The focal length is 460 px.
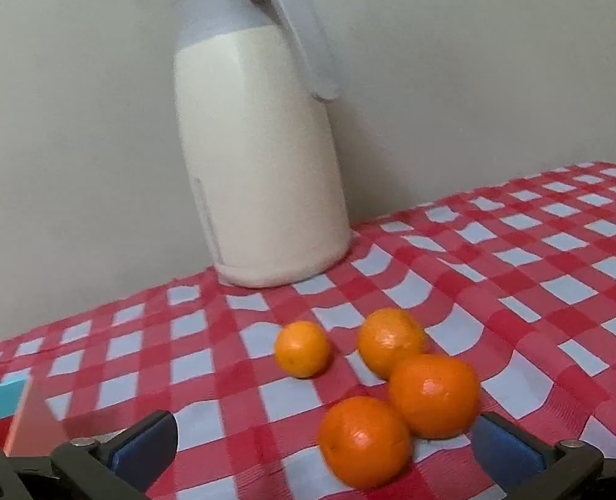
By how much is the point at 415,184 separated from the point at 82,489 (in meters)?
0.510

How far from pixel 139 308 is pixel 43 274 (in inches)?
5.76

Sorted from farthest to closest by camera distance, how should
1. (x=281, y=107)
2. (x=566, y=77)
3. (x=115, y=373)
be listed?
1. (x=566, y=77)
2. (x=281, y=107)
3. (x=115, y=373)

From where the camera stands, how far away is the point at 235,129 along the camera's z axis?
33.6 cm

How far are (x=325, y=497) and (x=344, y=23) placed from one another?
45.6cm

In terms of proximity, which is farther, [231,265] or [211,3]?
[231,265]

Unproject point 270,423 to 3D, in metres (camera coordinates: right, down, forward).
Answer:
(-0.020, 0.091, 0.229)

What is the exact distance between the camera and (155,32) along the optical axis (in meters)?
0.413

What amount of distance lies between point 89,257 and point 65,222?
4.8 centimetres

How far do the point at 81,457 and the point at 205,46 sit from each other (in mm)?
314

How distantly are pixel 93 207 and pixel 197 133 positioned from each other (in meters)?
0.176

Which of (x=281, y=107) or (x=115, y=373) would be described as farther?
(x=281, y=107)

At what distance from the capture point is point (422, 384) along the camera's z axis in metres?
0.185

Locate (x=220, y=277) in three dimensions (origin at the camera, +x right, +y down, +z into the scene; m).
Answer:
(-0.079, 0.024, 0.411)

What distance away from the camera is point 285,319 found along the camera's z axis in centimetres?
32.7

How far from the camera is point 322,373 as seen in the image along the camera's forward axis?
261 mm

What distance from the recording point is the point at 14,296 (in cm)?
44.3

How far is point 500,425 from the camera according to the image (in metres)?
0.113

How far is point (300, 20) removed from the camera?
0.288 m

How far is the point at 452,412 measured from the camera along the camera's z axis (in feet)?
0.589

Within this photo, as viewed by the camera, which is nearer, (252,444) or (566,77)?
(252,444)

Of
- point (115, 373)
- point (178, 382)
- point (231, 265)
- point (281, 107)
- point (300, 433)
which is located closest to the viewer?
point (300, 433)

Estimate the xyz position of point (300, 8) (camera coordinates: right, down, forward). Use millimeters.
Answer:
(-6, -170, 289)
